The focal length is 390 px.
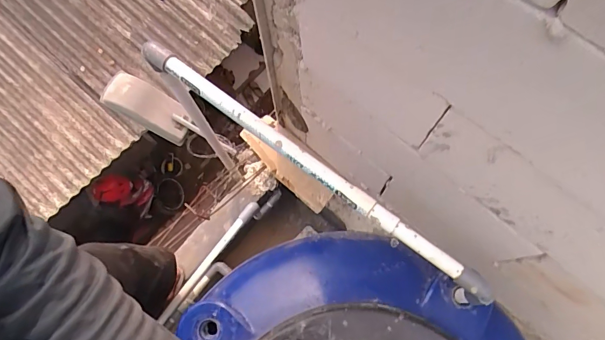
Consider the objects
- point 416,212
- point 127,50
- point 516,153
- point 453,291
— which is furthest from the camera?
point 127,50

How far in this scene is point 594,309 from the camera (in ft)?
2.280

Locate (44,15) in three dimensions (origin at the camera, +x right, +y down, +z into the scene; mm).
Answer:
(-1522, -915, 2339)

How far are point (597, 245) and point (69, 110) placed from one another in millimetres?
2458

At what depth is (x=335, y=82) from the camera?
0.759m

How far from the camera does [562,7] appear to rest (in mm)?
331

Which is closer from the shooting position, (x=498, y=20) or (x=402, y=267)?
(x=498, y=20)

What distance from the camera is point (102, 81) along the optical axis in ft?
7.558

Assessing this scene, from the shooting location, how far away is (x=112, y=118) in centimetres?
226.0

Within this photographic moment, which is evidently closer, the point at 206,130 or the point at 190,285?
the point at 206,130

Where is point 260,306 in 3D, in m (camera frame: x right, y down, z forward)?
(-0.066, 0.218, 0.616)

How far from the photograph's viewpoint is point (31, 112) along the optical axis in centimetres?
220.9

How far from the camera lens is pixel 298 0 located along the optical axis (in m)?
0.663

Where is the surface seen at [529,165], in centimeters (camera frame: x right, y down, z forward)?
(30.3, -0.6, 50.3)

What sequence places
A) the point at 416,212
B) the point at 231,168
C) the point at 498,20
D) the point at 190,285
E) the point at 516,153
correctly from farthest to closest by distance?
the point at 231,168 → the point at 190,285 → the point at 416,212 → the point at 516,153 → the point at 498,20

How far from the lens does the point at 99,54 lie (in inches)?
91.46

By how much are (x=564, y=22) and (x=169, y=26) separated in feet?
7.875

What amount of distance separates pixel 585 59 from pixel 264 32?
63.7 centimetres

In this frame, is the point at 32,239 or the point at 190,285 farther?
the point at 190,285

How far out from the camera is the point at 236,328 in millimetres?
590

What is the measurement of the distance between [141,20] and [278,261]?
7.267 feet

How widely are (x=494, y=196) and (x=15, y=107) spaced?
250.5 cm

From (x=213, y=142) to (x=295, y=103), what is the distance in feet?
0.789
